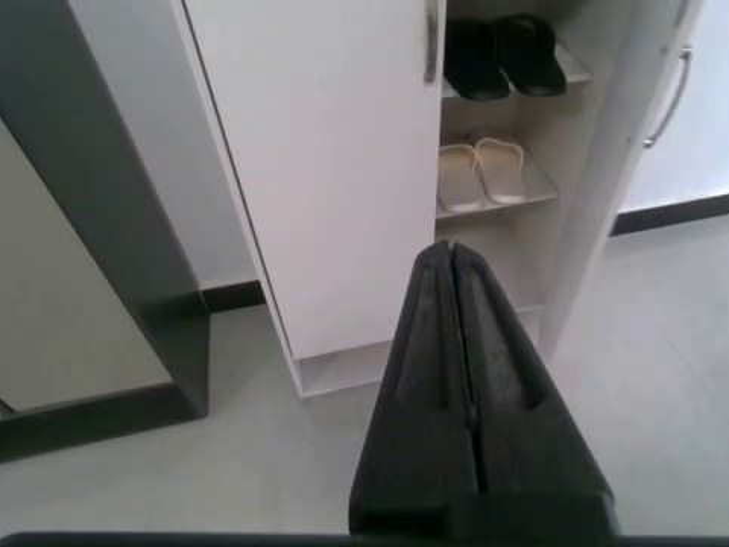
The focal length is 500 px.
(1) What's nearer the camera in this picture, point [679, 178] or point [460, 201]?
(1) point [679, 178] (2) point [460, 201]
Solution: 2
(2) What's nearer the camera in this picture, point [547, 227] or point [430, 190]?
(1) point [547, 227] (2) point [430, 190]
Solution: 2
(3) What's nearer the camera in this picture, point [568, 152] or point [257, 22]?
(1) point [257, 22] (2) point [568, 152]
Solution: 1
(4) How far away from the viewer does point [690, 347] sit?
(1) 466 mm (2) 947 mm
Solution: 2
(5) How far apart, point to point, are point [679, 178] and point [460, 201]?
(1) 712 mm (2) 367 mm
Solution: 1
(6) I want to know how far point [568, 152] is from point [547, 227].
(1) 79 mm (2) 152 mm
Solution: 2
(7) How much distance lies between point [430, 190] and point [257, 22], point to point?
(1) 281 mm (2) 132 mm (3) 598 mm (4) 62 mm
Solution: 1
